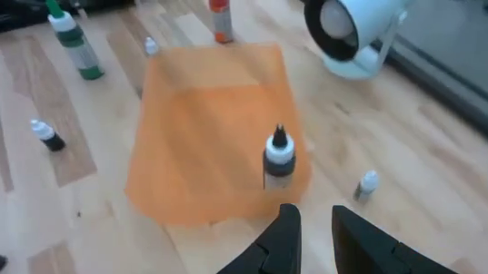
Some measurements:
> From the fingertips, how far forward (along the gripper axis) is the white cap near (44, 131) (centimetres)? A rough figure will do.
Around 26 centimetres
> teleop check: sideways distance from claw to the white cap near (44, 131) (centimetres)? A rough figure will do.
32 centimetres left
